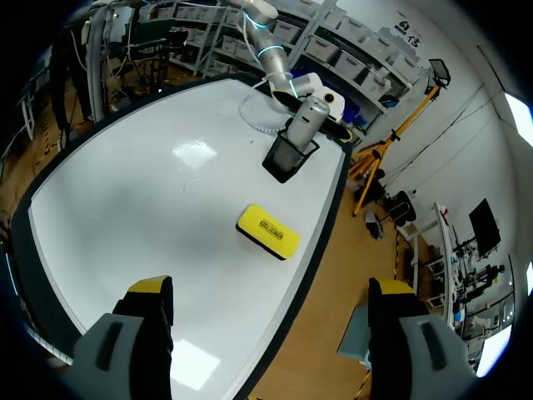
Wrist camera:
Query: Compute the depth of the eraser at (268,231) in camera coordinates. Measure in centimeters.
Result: 29 centimeters
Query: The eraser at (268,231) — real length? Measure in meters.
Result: 0.11 meters
